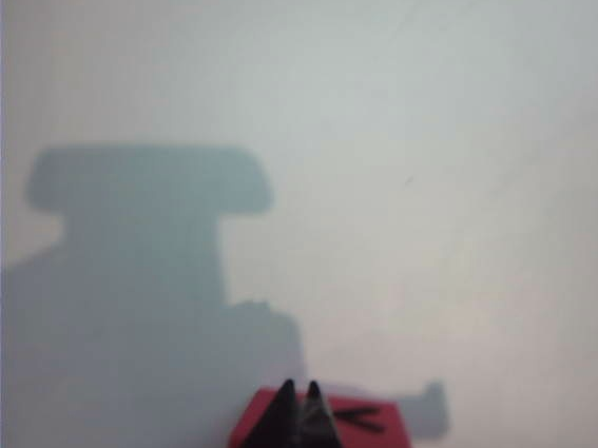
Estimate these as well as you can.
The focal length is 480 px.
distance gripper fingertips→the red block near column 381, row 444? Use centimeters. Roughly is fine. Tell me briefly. Looks like 9 cm.
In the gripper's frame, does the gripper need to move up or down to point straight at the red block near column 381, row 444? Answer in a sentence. You'd move down.
